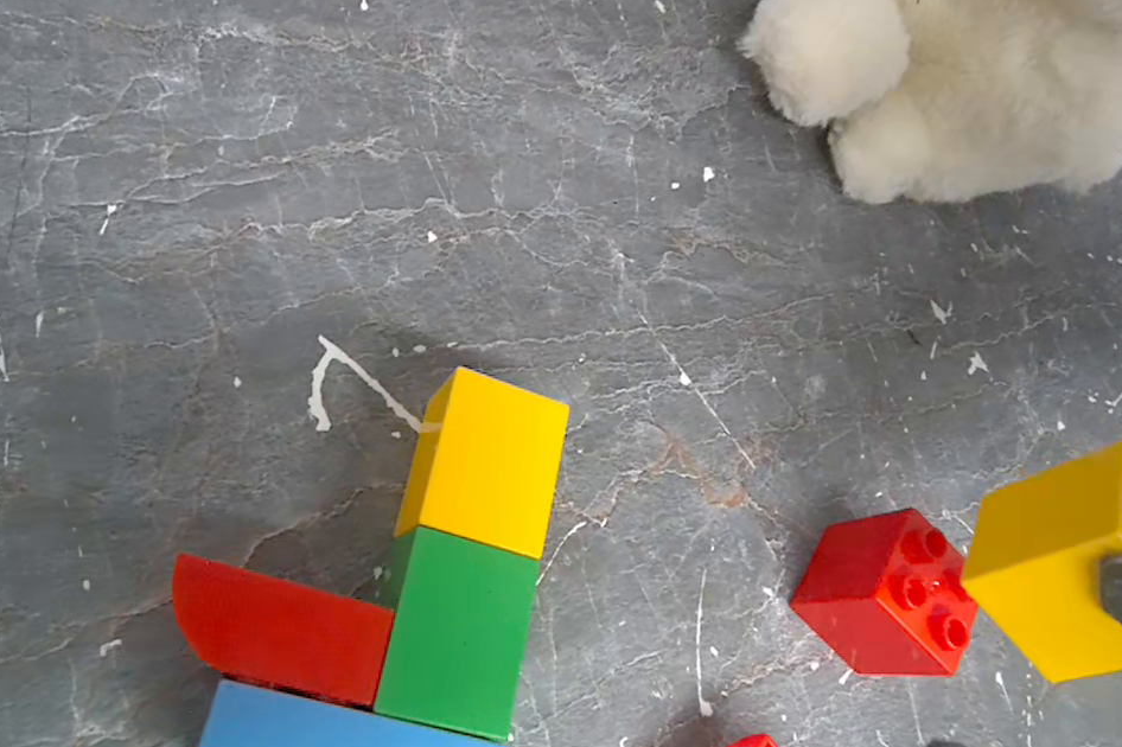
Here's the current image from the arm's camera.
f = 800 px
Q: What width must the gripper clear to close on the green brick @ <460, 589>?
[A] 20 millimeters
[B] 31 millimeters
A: [B] 31 millimeters
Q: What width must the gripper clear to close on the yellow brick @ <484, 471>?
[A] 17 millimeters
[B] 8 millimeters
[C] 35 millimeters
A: [C] 35 millimeters
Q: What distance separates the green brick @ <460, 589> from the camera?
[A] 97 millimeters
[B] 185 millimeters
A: [B] 185 millimeters
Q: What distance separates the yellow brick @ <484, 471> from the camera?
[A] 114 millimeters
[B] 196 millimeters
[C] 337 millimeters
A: [B] 196 millimeters
